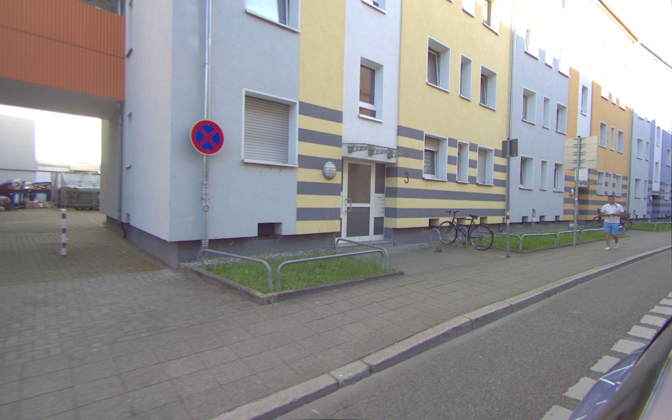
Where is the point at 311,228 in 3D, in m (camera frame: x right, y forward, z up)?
(-0.45, 7.80, -0.49)

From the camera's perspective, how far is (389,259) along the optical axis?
749 cm

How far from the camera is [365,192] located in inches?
415

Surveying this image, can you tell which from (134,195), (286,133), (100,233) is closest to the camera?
(286,133)

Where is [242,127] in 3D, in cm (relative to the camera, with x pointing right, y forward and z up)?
(-171, 667, 145)

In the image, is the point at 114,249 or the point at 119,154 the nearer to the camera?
the point at 114,249

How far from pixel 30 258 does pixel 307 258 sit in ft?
17.5

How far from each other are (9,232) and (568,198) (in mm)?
22719

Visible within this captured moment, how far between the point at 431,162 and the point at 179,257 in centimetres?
845

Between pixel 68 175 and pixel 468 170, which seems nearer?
pixel 468 170

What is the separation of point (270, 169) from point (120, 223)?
215 inches

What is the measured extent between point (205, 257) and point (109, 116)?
8.13 metres

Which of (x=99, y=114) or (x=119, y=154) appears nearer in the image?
(x=119, y=154)

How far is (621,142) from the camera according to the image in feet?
75.2

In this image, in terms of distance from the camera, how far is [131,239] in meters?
9.46

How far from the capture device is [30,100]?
968 cm

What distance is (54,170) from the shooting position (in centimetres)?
2529

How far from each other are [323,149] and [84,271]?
5.03 m

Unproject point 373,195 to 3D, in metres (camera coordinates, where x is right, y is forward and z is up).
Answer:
(1.17, 9.67, 0.29)

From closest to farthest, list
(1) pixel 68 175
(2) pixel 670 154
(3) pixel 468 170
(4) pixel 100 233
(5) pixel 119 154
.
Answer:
(5) pixel 119 154, (4) pixel 100 233, (3) pixel 468 170, (1) pixel 68 175, (2) pixel 670 154

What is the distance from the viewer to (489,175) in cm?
1340

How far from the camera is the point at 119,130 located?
9.50 metres

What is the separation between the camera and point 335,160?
811 cm
